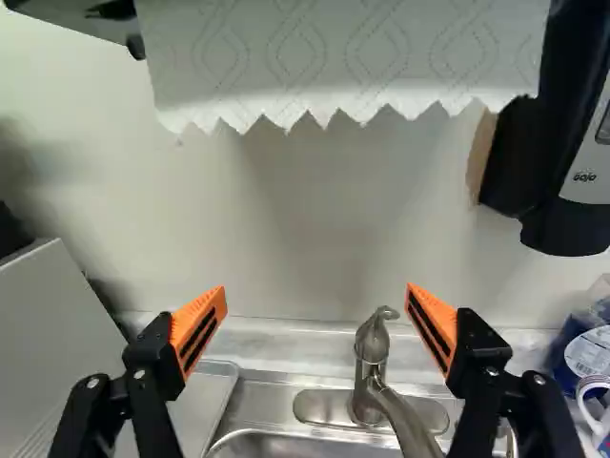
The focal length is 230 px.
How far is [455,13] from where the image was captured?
98mm

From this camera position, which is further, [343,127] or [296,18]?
[343,127]

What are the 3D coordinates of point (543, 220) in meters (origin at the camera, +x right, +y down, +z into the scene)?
(0.235, -0.018, 0.228)

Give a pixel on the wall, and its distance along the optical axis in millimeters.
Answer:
(315, 229), 365 millimeters

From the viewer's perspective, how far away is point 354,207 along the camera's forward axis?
34.0 cm

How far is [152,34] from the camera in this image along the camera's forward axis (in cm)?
11.8

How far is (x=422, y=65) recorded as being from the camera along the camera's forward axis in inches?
4.17

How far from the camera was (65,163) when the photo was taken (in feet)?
1.183

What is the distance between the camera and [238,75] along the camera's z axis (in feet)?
0.390

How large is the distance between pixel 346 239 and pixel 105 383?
1.015 feet

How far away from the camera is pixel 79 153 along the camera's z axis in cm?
35.0

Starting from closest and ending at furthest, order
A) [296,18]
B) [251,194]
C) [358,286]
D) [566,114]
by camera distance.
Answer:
[296,18], [566,114], [251,194], [358,286]

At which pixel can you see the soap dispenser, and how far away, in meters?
(563, 162), 0.200 meters

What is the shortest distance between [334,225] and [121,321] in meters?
0.526

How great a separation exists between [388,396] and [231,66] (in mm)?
329

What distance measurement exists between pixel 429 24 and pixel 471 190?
0.874ft

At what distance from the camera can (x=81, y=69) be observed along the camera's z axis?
29.2 centimetres

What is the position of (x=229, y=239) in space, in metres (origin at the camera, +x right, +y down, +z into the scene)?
(-0.145, 0.001, 0.393)

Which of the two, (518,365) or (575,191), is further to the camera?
(518,365)
